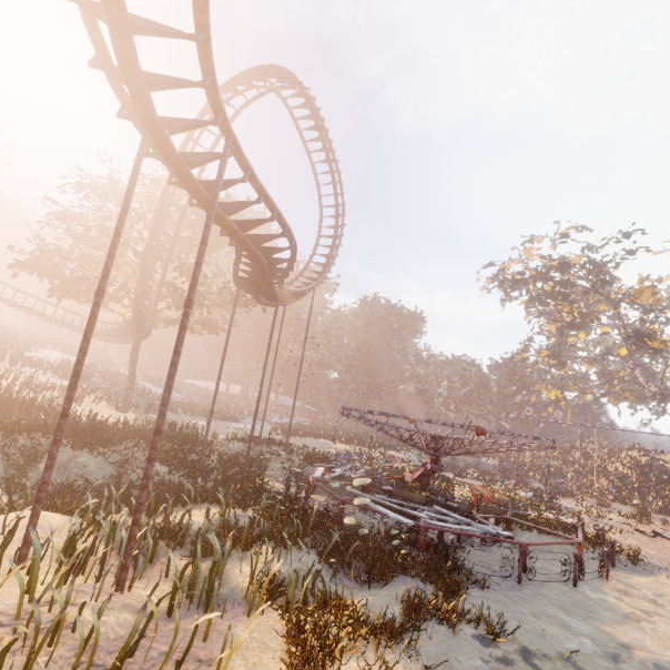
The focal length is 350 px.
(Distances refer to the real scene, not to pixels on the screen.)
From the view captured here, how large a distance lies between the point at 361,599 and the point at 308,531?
4.21 m

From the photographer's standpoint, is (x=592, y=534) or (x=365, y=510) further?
(x=592, y=534)

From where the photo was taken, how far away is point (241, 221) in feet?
35.6

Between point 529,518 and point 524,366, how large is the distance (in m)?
53.4

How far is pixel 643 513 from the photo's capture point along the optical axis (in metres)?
24.7

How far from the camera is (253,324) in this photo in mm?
68899

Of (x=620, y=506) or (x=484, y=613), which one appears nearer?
(x=484, y=613)

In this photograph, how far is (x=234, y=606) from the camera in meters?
6.95

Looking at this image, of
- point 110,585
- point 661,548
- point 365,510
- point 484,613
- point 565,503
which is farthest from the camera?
point 565,503

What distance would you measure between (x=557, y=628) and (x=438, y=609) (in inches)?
111

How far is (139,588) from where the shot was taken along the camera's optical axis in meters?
6.96

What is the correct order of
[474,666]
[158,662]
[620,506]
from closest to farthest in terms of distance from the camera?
[158,662]
[474,666]
[620,506]

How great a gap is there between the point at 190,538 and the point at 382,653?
248 inches

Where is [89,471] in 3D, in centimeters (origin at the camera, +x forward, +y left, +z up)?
(1322, 911, -511)

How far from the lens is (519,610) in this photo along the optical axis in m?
8.40

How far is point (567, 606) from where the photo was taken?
903 cm

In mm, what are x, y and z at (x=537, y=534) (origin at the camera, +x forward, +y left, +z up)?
(14756, -8623, -8487)

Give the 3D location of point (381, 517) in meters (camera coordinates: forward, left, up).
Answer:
(14.14, -1.87, -7.39)

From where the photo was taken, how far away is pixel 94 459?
13.8 meters

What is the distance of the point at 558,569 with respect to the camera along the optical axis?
38.1 feet

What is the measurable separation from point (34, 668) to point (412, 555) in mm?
8976

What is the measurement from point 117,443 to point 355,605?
1290cm

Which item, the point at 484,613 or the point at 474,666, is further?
the point at 484,613
